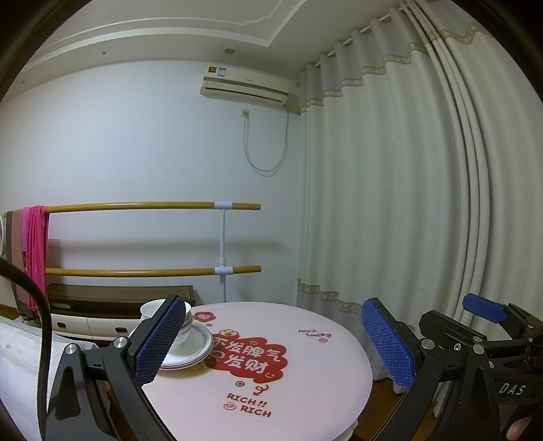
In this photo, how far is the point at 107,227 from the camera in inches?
52.81

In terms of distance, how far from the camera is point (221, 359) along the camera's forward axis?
37.1 cm

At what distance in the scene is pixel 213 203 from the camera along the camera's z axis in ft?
4.643

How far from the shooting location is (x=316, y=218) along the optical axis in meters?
1.632

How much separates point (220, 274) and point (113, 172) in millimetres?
1252

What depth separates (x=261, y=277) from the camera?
1.953 metres

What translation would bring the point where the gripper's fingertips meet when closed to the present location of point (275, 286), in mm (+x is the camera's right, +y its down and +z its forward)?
(28, 446, 1884)

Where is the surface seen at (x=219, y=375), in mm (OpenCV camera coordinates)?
(-99, 257, 319)

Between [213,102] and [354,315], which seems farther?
[213,102]

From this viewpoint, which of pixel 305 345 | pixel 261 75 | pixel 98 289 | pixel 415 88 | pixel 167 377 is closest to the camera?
pixel 167 377

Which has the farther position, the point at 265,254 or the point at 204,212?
the point at 265,254

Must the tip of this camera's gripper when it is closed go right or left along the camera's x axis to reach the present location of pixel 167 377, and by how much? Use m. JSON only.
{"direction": "left", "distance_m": 0.192}

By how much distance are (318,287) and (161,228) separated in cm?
136.9

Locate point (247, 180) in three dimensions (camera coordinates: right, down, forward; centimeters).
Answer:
(-22.2, -50.2, 181.2)

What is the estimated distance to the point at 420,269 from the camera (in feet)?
2.770

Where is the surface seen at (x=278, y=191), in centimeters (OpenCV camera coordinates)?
(5.2, -42.8, 193.7)

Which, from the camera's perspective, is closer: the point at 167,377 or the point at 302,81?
the point at 167,377

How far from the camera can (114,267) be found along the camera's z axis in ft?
4.525

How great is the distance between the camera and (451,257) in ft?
2.219

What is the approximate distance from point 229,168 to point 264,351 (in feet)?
5.283

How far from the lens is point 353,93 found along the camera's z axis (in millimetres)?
1111

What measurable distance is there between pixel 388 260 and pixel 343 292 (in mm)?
442

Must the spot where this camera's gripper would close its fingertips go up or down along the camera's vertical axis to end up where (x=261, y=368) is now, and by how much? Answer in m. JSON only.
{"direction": "down", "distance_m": 0.221}

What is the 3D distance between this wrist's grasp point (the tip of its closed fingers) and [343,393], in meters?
0.295

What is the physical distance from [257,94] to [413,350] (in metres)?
2.067

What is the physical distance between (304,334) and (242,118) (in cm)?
185.9

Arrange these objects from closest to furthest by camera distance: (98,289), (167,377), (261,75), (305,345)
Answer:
(167,377)
(305,345)
(98,289)
(261,75)
